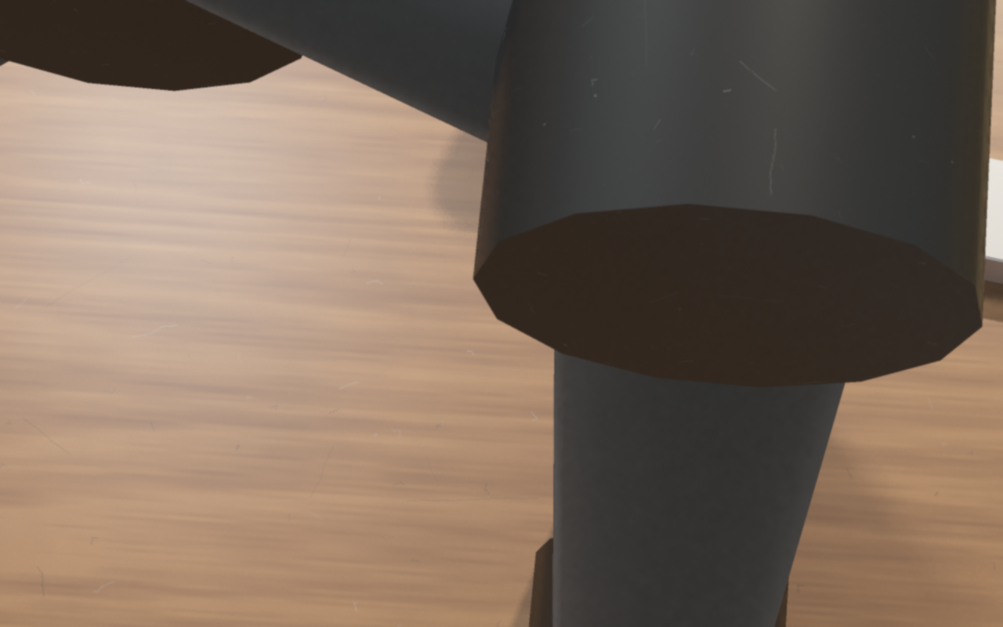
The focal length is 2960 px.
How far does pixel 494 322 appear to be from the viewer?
1077 mm

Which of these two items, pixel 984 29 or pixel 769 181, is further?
pixel 984 29

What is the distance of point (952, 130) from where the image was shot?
453 millimetres

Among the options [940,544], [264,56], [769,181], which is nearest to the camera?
[769,181]

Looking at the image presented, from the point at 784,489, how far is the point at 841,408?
0.444 metres

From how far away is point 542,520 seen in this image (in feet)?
3.450

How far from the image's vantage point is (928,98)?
1.471 feet

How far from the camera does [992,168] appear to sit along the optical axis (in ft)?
3.527

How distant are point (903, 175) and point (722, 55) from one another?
0.107 feet

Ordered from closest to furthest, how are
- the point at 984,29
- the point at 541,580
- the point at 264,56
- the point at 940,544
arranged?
the point at 984,29 → the point at 264,56 → the point at 541,580 → the point at 940,544

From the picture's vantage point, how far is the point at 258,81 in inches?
43.70

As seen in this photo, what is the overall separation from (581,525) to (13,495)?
0.419 meters

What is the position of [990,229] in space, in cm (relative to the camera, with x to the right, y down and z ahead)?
(17.6, -3.0, 106.7)

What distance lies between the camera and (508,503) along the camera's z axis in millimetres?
1054

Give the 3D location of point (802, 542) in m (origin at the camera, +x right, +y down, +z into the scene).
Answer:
(0.107, 0.081, 1.049)

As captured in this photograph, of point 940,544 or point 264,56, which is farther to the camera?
point 940,544

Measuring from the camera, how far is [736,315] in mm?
474

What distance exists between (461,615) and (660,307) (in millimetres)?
577

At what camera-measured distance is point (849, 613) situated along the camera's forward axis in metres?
1.040

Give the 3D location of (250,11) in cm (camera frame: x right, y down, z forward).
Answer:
(-4.6, -5.5, 53.7)

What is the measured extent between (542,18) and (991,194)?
2.077 feet

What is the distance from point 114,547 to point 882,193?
647 mm
